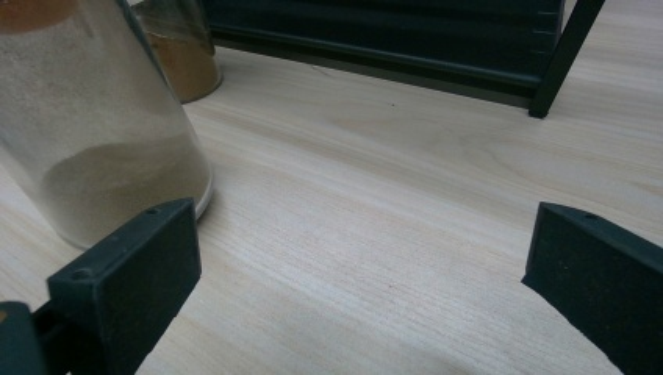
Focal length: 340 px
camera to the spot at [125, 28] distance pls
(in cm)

Estimated at 14.2 centimeters.

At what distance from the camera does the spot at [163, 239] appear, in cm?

The depth is 7.2 centimeters.

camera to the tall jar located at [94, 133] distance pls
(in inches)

The tall jar located at [94, 133] sits about 5.6 inches away.

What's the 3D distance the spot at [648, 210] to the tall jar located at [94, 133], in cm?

Approximately 29.0 centimeters.

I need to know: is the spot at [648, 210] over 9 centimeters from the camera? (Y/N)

Y

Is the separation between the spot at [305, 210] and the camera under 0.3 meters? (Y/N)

Y

